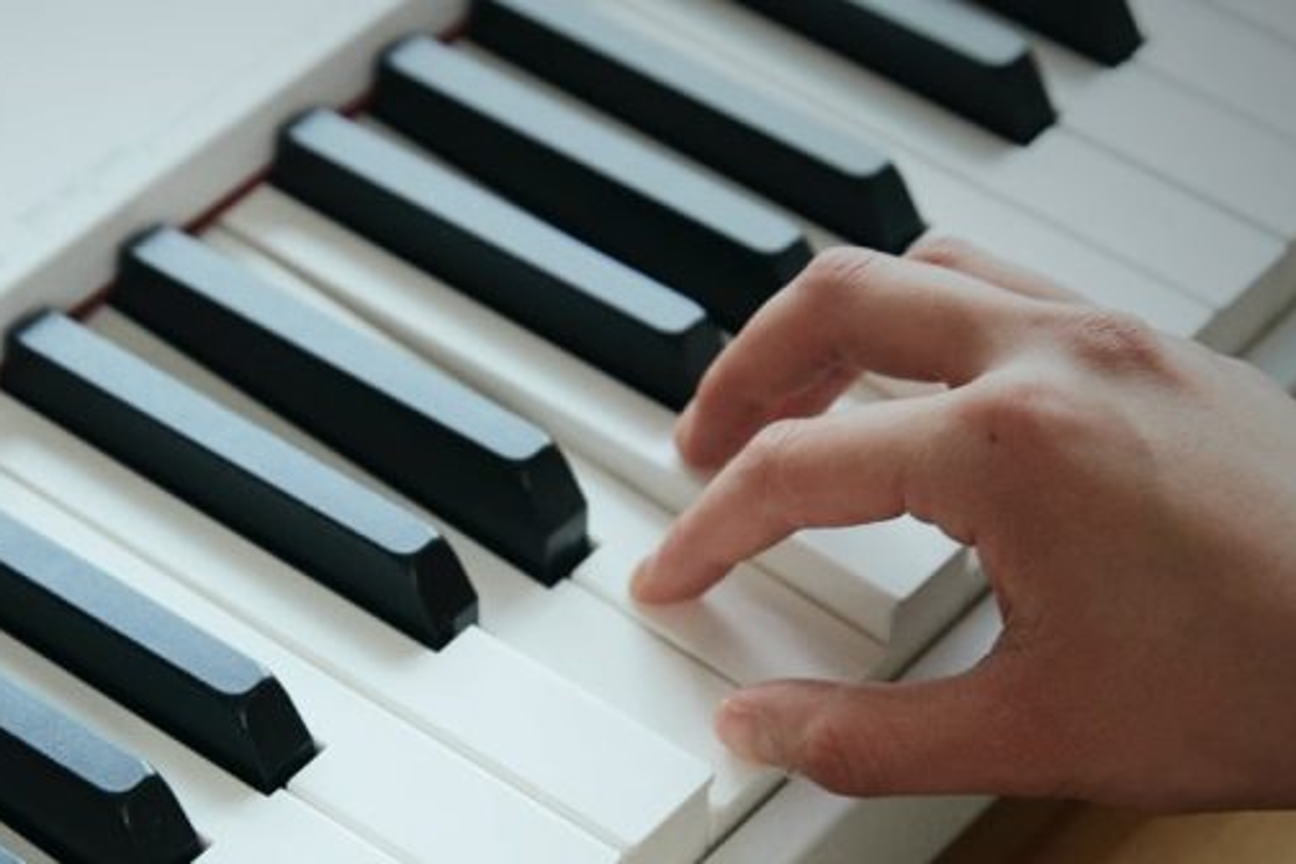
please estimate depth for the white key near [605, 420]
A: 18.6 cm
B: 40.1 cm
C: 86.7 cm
C
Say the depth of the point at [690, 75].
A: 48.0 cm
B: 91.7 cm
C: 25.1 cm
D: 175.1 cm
B
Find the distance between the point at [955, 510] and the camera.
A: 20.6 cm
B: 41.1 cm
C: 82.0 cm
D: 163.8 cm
C
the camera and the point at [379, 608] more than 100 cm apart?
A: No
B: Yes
A
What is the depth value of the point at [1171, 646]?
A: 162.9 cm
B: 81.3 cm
B
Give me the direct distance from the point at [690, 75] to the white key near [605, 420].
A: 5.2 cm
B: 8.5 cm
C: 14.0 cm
B
